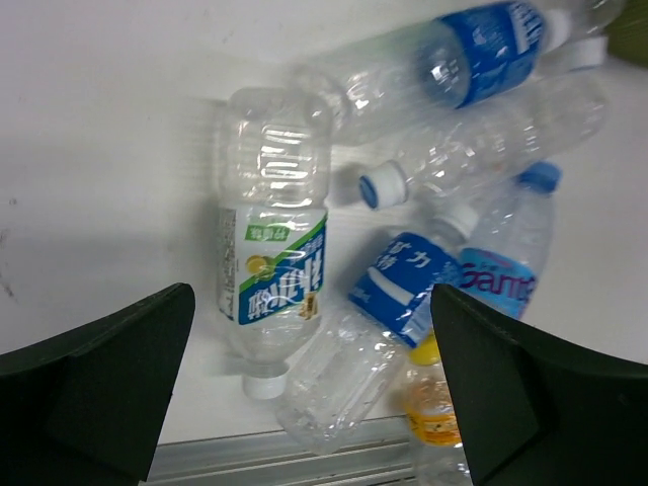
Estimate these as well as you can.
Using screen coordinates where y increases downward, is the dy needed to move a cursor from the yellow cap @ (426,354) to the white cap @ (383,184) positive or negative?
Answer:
negative
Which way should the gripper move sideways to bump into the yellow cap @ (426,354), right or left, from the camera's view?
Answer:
right
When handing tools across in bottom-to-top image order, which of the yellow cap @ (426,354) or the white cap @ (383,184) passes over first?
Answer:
the yellow cap
